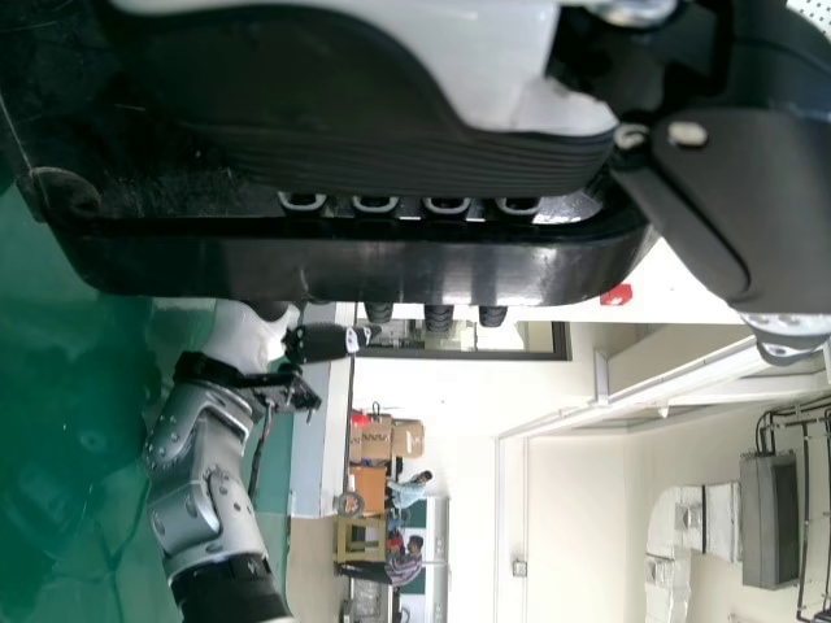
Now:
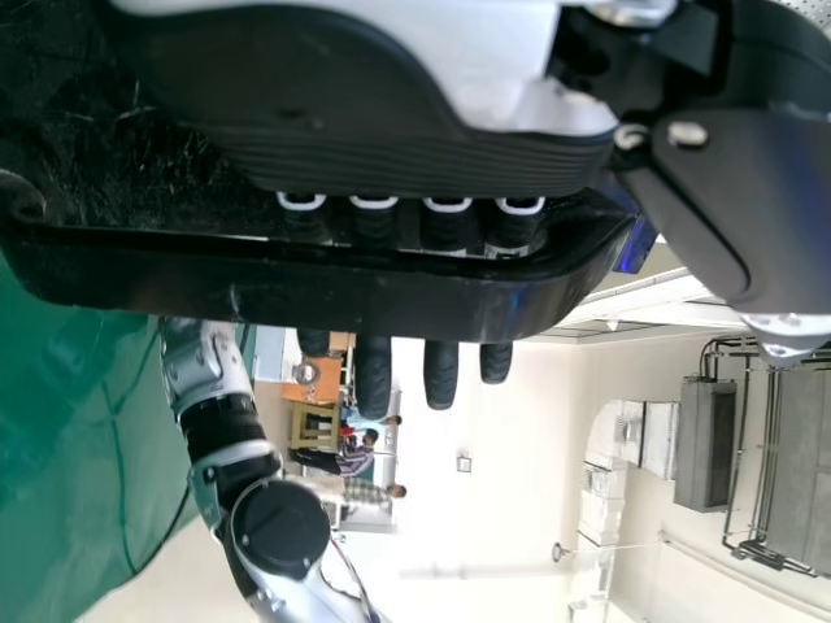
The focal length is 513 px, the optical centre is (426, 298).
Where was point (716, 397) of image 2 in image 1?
[776, 471]
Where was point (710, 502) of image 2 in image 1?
[781, 578]
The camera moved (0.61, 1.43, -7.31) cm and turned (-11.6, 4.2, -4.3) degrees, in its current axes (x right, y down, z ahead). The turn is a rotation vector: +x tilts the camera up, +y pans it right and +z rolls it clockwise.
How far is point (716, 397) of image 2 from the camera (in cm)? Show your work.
In image 1: (776, 471)
Lens distortion: too large to triangulate
Depth ≈ 343.5 cm
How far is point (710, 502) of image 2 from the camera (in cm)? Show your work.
In image 1: (781, 578)
Lens distortion: too large to triangulate
Depth ≈ 341.1 cm
